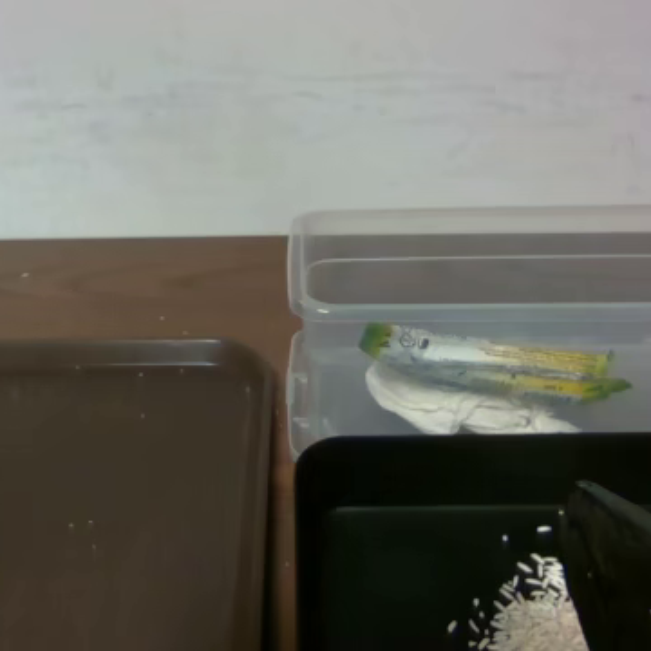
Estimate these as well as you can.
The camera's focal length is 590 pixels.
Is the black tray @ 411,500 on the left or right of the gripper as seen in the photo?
right
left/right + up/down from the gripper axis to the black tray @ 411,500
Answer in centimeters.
Move the gripper 8 centimeters right and 14 centimeters down.
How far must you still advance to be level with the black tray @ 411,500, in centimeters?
Around 17 centimeters to go.
